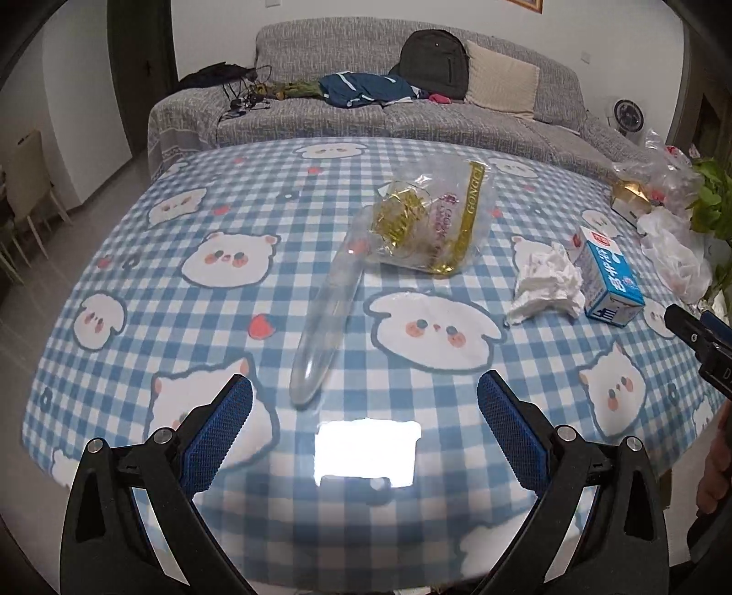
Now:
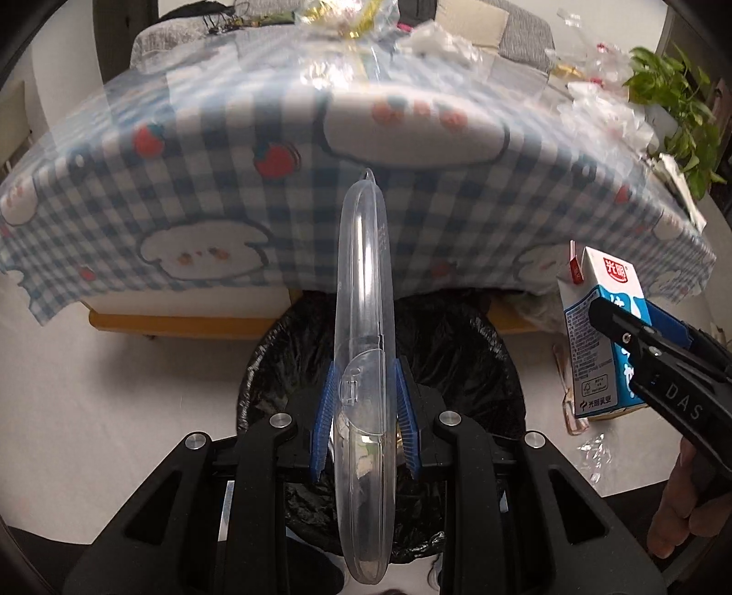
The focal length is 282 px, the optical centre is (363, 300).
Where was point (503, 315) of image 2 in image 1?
hidden
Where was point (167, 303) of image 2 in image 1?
hidden
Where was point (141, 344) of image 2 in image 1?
hidden
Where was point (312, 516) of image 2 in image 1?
out of view
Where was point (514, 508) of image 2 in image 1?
on the gripper
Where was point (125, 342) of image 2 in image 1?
hidden
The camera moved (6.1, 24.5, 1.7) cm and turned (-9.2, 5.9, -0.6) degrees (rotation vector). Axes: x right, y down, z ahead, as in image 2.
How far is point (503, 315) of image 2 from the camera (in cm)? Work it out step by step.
Same point in image 1: hidden, so can't triangulate
Depth ≈ 40.7 cm
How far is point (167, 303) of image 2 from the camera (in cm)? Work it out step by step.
Same point in image 1: hidden, so can't triangulate
Depth ≈ 31.5 cm
